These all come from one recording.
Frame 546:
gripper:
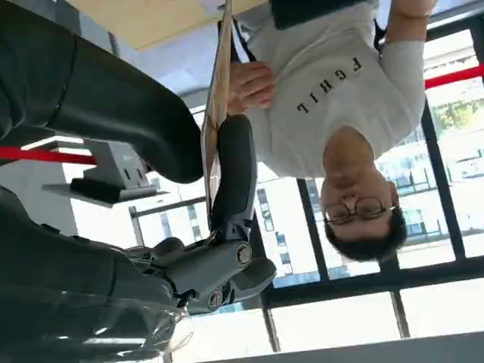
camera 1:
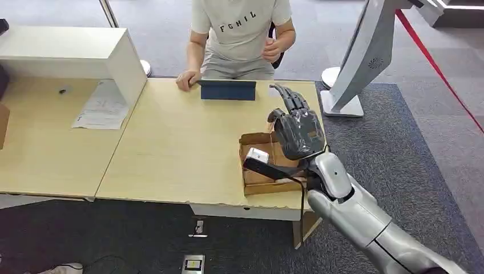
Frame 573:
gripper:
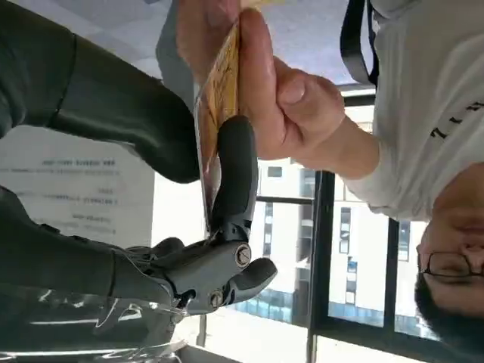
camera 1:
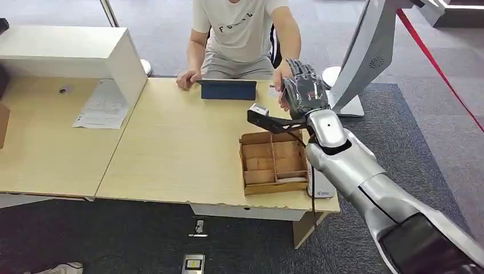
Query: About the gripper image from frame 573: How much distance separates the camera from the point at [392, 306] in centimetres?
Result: 294
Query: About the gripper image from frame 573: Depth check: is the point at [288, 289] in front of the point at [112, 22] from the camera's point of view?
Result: no
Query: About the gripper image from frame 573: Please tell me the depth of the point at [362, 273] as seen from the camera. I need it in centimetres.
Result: 307
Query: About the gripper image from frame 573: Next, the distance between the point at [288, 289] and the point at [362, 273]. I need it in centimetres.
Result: 76
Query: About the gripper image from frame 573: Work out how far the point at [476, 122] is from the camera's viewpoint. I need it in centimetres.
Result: 56
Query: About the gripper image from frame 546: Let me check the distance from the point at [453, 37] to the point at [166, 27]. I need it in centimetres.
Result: 352
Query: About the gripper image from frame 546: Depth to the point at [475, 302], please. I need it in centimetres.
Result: 304
